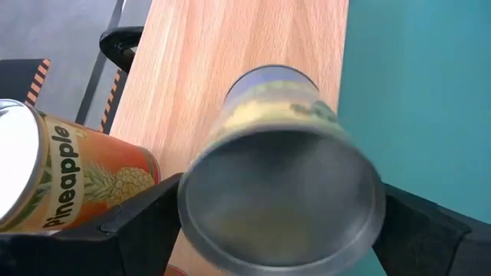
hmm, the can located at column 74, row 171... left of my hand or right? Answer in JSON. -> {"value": "left"}
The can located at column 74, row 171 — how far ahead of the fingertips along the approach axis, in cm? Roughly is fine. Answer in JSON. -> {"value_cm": 2}
